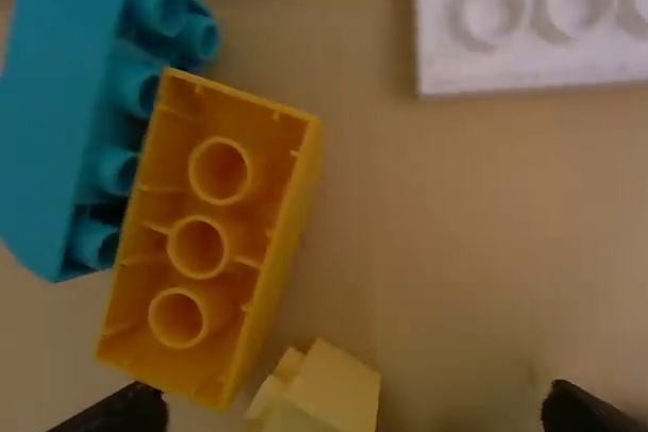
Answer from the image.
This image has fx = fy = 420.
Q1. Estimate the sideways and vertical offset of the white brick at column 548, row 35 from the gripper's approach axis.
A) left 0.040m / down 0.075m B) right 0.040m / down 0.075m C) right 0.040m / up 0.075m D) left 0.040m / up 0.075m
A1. C) right 0.040m / up 0.075m

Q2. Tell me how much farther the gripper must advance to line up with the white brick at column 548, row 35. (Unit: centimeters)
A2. 2.4cm

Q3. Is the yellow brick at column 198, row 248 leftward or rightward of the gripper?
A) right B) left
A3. B) left

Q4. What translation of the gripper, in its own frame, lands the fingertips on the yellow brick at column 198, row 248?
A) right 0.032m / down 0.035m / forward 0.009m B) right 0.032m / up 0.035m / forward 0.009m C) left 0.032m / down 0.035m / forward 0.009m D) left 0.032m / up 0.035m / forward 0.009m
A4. D) left 0.032m / up 0.035m / forward 0.009m

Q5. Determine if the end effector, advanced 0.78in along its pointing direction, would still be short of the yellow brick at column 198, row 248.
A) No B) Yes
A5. A) No

